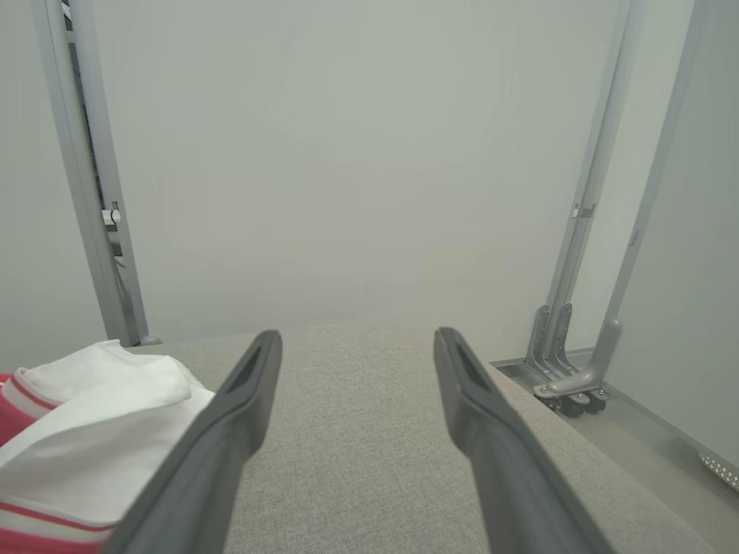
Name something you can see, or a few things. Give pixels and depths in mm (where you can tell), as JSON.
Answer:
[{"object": "bare grey cushion", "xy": [361, 430]}, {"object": "garment", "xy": [91, 430], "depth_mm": 186}]

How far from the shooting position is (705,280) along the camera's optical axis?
0.697m

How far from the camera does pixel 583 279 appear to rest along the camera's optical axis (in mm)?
978

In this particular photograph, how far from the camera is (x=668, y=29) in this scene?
72.3 centimetres

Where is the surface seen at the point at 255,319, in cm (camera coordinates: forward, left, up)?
(75.3, 23.0, -8.6)

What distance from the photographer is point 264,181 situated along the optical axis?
674 mm

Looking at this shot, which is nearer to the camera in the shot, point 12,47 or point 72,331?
point 12,47

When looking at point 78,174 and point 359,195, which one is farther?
point 359,195

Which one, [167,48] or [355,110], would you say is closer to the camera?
[167,48]

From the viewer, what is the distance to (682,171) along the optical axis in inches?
28.27

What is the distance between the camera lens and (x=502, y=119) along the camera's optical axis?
30.76 inches

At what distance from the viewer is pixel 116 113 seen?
565 mm

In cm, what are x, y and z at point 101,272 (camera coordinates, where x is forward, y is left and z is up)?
(62.7, 46.2, 0.7)

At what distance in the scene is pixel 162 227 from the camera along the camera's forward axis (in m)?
0.642

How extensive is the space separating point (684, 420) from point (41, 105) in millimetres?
1232

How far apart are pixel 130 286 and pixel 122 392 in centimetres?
54.0

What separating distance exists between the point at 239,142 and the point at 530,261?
70.7cm

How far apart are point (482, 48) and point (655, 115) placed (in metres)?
0.385
